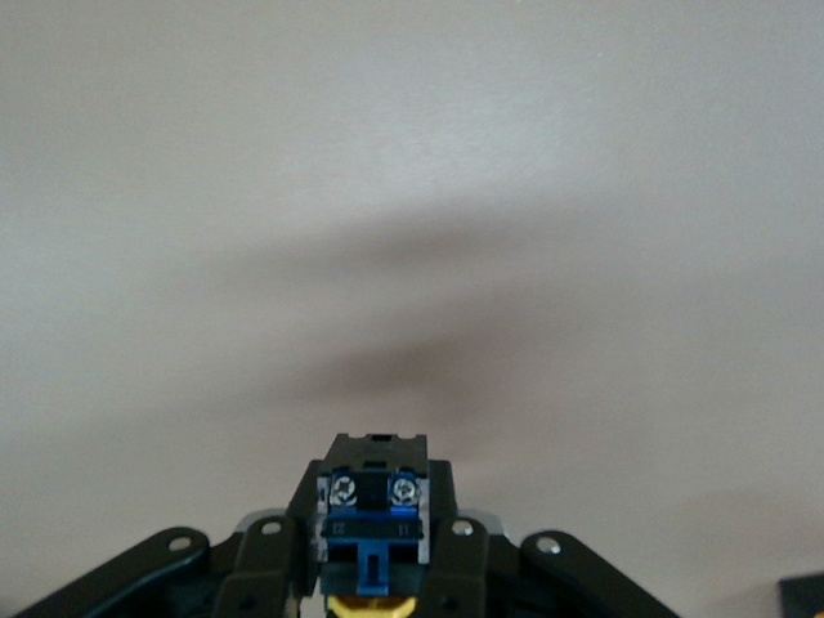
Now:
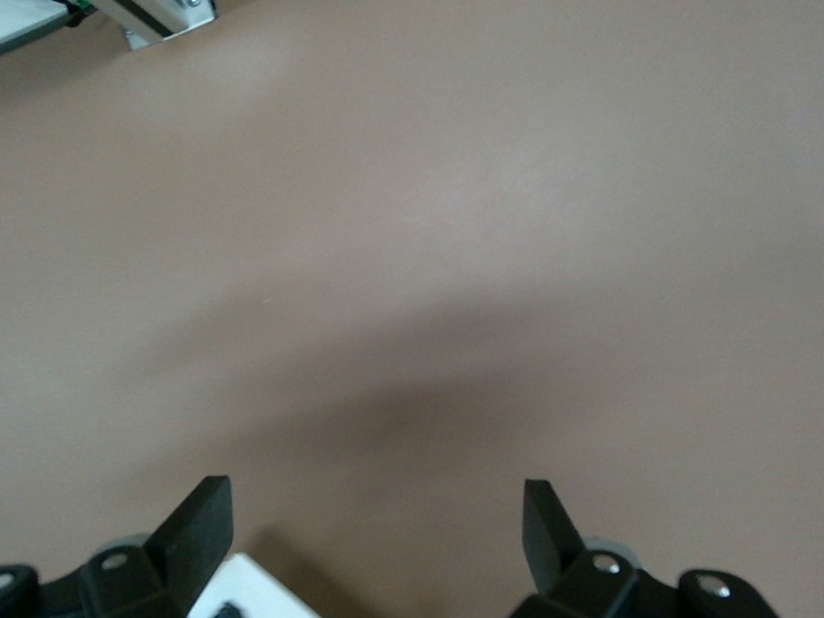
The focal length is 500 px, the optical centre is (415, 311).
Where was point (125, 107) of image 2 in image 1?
out of view
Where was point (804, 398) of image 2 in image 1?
[599, 506]
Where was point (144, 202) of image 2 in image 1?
out of view
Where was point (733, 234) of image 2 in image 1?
[544, 308]
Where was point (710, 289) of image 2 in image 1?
[508, 370]
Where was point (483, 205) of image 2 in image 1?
[229, 227]
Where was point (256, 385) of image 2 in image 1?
out of view
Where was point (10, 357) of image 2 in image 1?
out of view
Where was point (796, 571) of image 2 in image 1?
out of view
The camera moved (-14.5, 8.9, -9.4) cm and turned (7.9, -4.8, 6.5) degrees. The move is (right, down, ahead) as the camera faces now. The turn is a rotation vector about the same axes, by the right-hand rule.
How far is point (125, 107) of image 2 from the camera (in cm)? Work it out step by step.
Same point in image 1: out of view, so can't triangulate
Depth: about 42.4 cm
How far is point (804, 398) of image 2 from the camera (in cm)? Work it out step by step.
Same point in image 1: (599, 506)
Lens distortion: small
Corrected for the turn = (599, 506) rotated by (-7.9, 4.8, -6.5) degrees = (690, 572)
Disparity in y = 572 - 398 = 174 px
Pixels from centre = 572 - 311 = 261 px
Depth = (focal length * move down - pixels from centre * move ahead) / disparity = (500 * 8.9 - 261 * (-9.4)) / 174 = (4450 - (-2453.4)) / 174 = 6903.4 / 174 = 39.7 cm
